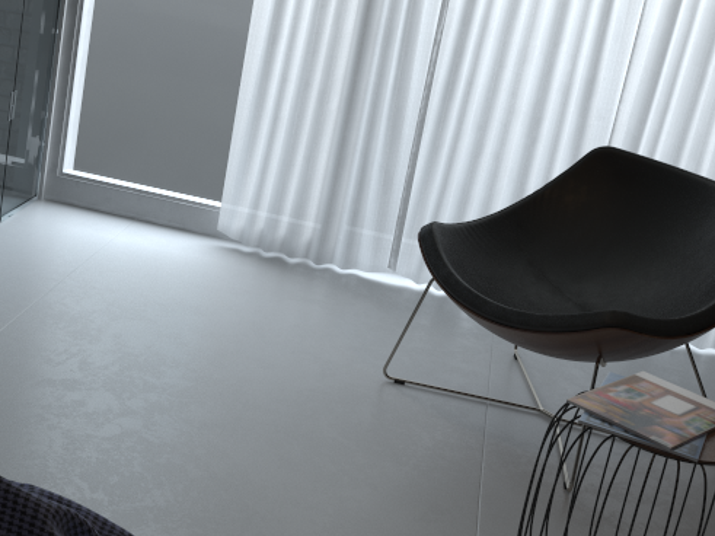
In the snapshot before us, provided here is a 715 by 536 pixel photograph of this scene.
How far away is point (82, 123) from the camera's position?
451 centimetres

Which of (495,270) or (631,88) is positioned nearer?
(495,270)

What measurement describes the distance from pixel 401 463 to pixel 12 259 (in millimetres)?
1496

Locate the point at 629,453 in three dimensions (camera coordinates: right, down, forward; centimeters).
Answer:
(71, 48, 339)

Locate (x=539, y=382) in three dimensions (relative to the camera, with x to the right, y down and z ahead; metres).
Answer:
(0.53, 0.33, 3.76)

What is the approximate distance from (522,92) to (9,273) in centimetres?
171

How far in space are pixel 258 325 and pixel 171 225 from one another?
2.95 feet

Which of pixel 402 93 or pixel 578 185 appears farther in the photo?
pixel 402 93

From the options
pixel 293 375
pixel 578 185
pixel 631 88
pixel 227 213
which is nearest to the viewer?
pixel 293 375

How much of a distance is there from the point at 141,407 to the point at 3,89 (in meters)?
1.39

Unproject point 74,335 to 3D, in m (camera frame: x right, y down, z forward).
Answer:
(-0.76, 0.18, 3.43)

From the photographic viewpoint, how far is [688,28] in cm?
402

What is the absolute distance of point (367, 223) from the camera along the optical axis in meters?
4.35

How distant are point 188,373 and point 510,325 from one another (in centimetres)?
85

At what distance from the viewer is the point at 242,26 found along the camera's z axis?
434 centimetres

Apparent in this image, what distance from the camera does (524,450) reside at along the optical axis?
10.8 ft

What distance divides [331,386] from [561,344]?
68cm

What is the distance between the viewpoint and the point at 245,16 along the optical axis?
4.33 m

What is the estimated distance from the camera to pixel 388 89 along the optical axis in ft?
13.9

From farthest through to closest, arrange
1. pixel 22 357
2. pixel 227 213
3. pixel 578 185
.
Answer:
pixel 227 213 > pixel 578 185 > pixel 22 357

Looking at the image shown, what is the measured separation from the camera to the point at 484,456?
126 inches

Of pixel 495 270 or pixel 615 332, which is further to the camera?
pixel 495 270

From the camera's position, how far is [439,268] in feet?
10.8
